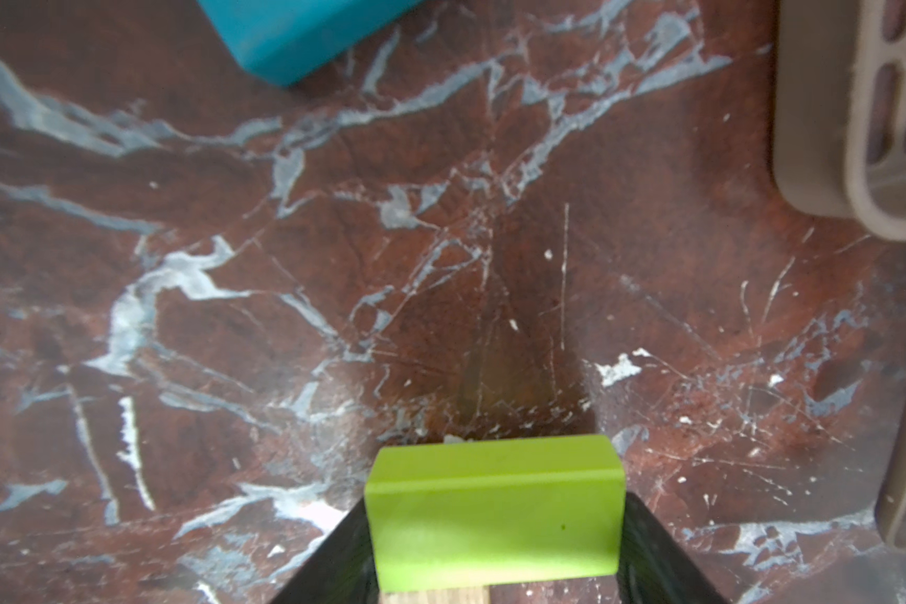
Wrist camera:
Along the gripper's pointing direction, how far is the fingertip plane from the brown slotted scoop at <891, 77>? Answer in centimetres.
3.6 centimetres
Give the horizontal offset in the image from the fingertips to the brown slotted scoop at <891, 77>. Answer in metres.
0.093 metres to the right
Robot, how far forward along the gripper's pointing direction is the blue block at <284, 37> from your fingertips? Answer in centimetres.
0.6 centimetres
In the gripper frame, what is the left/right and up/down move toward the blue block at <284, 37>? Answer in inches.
1.3 inches to the left, 3.9 inches up
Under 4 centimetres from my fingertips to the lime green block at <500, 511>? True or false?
true
